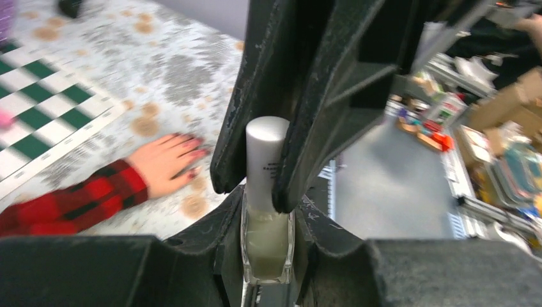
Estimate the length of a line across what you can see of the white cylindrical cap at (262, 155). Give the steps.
Physical size ≈ 3.3 cm
Opposite edges: (254, 209), (269, 116)
Size in the image = √((269 - 254)² + (209 - 116)²) = 94 px
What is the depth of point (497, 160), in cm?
216.9
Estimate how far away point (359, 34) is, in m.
0.082
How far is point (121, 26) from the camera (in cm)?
59.5
